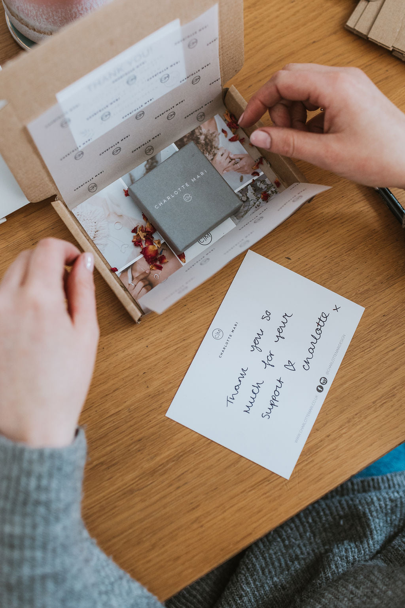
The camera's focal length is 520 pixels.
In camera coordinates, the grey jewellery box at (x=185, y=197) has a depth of 469 mm.
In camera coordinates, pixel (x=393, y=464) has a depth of 622 mm.
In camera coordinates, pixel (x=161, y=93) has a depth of 449 mm.
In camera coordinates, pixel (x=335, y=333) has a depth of 487 mm.
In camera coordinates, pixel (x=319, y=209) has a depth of 510 mm.
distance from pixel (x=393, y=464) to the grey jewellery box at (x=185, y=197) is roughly 404 mm
